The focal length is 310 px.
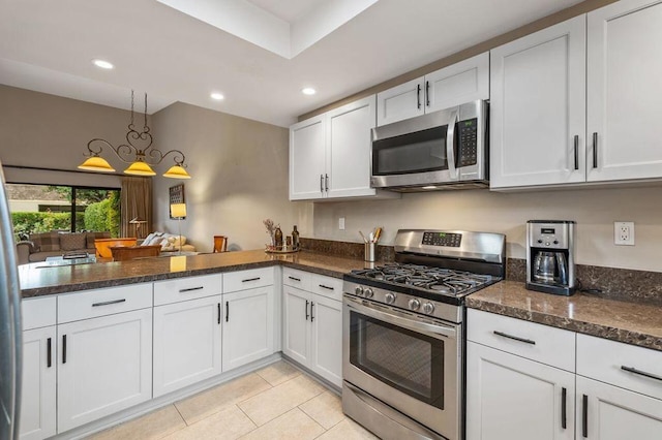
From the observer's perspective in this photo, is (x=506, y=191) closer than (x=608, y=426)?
No

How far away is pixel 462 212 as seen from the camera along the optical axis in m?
2.19

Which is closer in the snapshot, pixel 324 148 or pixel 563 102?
pixel 563 102

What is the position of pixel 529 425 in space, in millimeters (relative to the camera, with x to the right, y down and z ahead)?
(852, 883, 1354)

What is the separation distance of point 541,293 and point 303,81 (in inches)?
84.2

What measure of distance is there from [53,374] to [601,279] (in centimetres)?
295

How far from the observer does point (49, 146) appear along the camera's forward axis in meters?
6.70

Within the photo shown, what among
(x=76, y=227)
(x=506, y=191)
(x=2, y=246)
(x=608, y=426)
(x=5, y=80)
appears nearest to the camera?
(x=2, y=246)

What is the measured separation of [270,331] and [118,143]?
7347 mm

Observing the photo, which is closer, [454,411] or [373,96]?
[454,411]

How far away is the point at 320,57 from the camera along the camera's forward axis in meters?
2.11

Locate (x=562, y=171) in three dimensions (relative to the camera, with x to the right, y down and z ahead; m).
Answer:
(1.13, -0.24, 1.54)

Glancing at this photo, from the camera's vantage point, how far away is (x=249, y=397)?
226 cm

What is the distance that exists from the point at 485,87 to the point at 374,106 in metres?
0.80

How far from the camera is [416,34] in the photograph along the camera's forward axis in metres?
1.86

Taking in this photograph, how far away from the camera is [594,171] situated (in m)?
1.45

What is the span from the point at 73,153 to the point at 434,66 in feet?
26.4

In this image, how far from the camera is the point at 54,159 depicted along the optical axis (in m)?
6.75

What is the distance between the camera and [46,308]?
1.68 m

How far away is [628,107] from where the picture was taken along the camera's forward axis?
1371mm

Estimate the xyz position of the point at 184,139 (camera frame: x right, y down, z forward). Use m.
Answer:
(-3.16, -1.73, 6.80)

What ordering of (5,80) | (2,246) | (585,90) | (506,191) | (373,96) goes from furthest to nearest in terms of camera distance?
1. (5,80)
2. (373,96)
3. (506,191)
4. (585,90)
5. (2,246)

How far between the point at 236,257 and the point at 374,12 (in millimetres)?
2128
